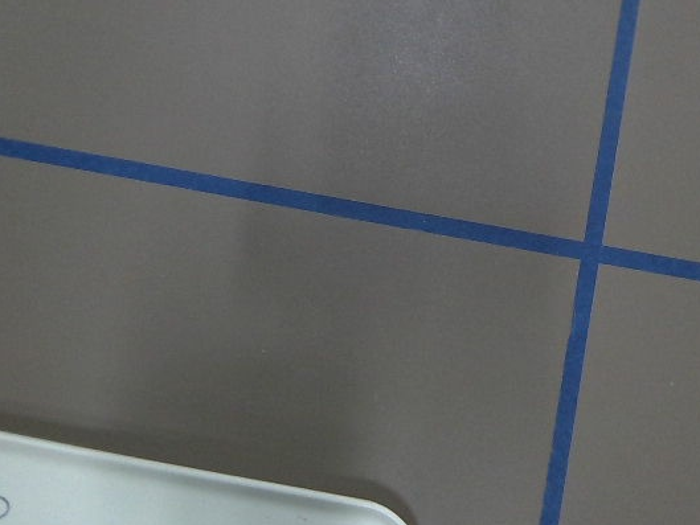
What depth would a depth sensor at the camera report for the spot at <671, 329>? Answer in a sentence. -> I'd estimate 12.9 in.
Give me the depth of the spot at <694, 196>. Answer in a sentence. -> I'd say 13.1 in.
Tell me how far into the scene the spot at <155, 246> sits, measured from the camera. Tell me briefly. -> Roughly 13.2 in from the viewpoint.
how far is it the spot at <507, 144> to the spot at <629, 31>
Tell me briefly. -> Approximately 3.8 in.
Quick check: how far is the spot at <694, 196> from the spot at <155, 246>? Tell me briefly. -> Just about 11.7 in.
